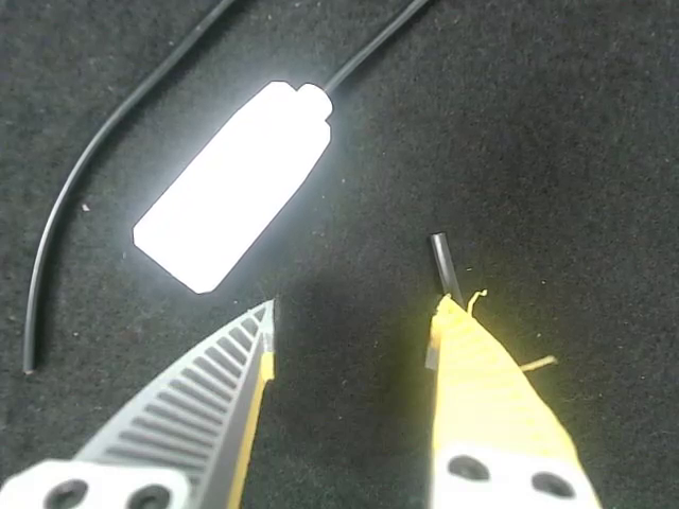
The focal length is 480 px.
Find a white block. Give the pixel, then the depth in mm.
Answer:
(233, 186), 103 mm

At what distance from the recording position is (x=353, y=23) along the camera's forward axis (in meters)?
0.13

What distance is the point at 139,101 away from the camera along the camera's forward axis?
0.12 meters

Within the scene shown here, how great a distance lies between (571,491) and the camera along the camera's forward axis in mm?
71

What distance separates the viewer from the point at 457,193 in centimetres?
14.4

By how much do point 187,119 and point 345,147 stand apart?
0.04 m

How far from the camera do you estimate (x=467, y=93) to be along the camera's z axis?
0.457 feet

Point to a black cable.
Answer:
(440, 258)

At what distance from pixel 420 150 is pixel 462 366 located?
0.212 ft

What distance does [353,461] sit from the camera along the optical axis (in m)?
0.15

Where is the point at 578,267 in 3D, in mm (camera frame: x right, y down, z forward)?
(80, 6, 155)

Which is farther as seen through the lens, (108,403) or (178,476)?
(108,403)

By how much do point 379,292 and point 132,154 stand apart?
79mm

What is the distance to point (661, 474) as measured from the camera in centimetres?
18.0

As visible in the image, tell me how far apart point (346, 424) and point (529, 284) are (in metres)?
0.07

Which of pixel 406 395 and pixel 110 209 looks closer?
pixel 110 209

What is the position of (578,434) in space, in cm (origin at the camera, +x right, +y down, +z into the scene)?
(8.6, 6.4, 16.7)

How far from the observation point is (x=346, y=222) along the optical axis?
5.50 inches

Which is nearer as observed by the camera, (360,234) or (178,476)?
(178,476)
